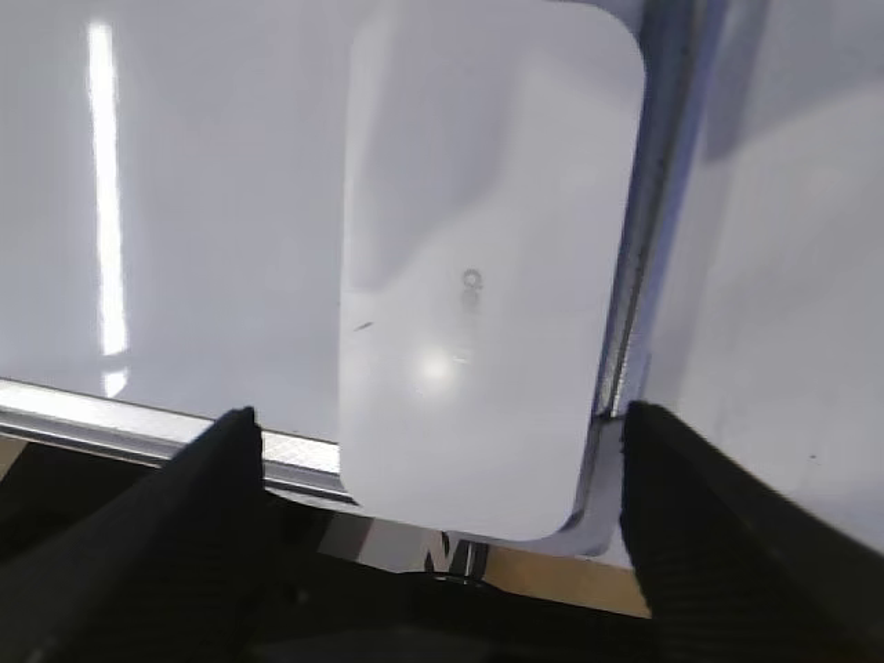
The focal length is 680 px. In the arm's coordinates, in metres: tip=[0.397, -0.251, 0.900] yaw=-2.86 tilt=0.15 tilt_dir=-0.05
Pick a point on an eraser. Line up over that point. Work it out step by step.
Eraser: pixel (491, 264)
Where the gripper would land: (459, 350)
Gap right in the picture ≈ 0.006 m
Gap up in the picture ≈ 0.021 m
Picture right, in the arm's axes = (cos(yaw), sin(yaw)) = (cos(-2.86), sin(-2.86)) = (-0.961, -0.278)
Picture up, in the arm's axes = (-sin(yaw), cos(yaw)) = (0.278, -0.961)
Move = gap right × picture right + gap up × picture up = 0.006 × (-0.961, -0.278) + 0.021 × (0.278, -0.961) = (0.000, -0.022) m
Goal = tip + move = (0.397, -0.251) + (0.000, -0.022) = (0.397, -0.273) m
Distance to move = √(0.000² + (-0.022)²) = 0.022 m
Already lined up (within 0.02 m)? 0.022 ≥ 0.02, so no
